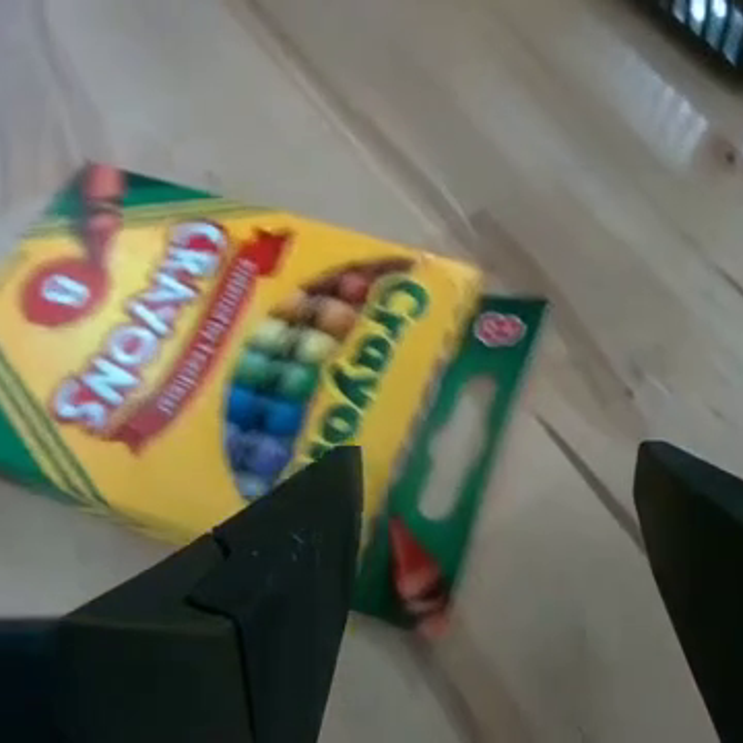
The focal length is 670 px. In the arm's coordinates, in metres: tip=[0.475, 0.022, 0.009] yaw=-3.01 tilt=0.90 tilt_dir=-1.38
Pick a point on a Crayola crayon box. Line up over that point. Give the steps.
Crayola crayon box: at (203, 337)
Going straight down, the gripper lands at: (515, 515)
Offset right in the picture ≈ -0.060 m
Offset up in the picture ≈ 0.032 m
Picture right, in the arm's axes = (cos(yaw), sin(yaw)) = (cos(-3.01), sin(-3.01)) = (-0.991, -0.131)
Picture up, in the arm's axes = (-sin(yaw), cos(yaw)) = (0.131, -0.991)
Move = offset right · picture right + offset up · picture up = -0.060 · (-0.991, -0.131) + 0.032 · (0.131, -0.991) = (0.064, -0.024) m
Target = tip + move = (0.475, 0.022) + (0.064, -0.024) = (0.539, -0.002) m
Length of the move = √(0.064² + (-0.024)²) = 0.068 m
Lined up before moving (within 0.02 m)? 0.068 ≥ 0.02, so no
